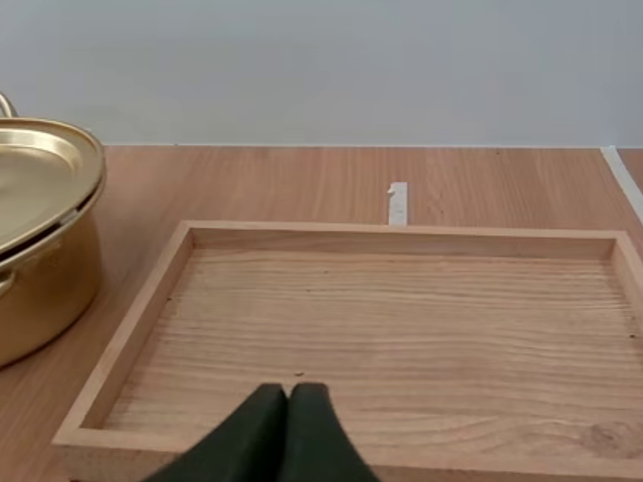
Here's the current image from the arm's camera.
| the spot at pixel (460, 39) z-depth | 0.425 m |
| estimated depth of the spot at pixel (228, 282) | 0.336 m |
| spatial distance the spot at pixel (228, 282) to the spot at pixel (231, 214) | 0.086 m |
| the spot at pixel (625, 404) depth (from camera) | 0.248 m |
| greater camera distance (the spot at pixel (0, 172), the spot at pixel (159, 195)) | the spot at pixel (159, 195) |
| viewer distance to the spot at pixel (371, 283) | 0.326 m |
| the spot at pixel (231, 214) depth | 0.411 m |
